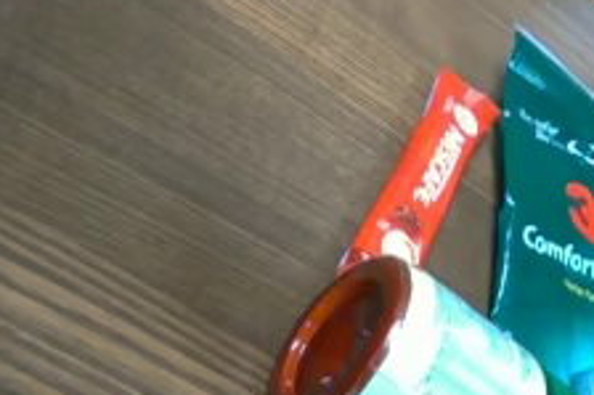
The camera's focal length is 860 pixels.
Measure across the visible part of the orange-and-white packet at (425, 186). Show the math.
Actual size ~ 2.7 cm
Endpoints: (395, 171), (452, 200)
Size in the image = sqrt((452 - 395)**2 + (200 - 171)**2) = 64 px
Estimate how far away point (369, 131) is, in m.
0.35
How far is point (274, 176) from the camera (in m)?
0.31
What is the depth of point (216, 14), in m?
0.32
